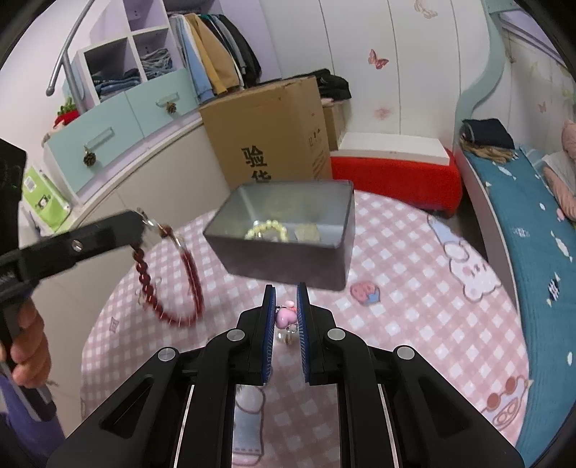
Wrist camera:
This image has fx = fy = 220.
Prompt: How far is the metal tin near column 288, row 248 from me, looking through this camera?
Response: That's 18.9 centimetres.

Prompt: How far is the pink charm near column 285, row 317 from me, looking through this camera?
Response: That's 12.4 centimetres.

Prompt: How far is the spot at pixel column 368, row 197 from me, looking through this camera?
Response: That's 30.6 centimetres.

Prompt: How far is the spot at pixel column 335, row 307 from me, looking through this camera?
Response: That's 20.5 centimetres.

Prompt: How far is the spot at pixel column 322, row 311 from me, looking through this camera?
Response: That's 9.6 centimetres.

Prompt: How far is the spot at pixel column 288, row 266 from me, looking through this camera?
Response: That's 21.0 centimetres.

